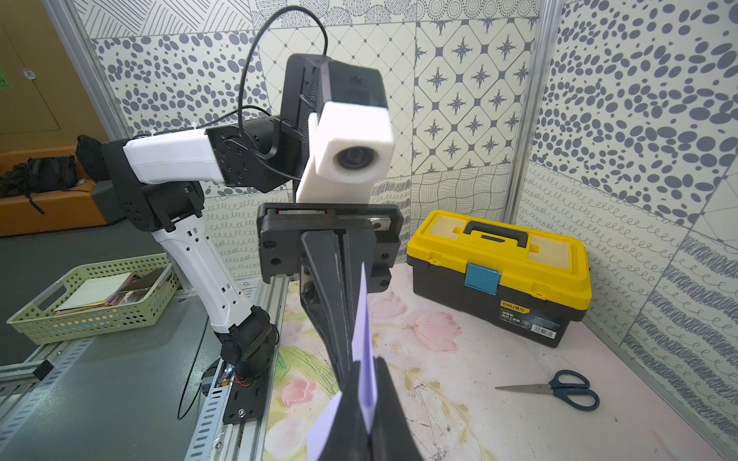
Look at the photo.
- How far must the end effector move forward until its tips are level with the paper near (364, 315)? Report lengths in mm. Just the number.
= 32
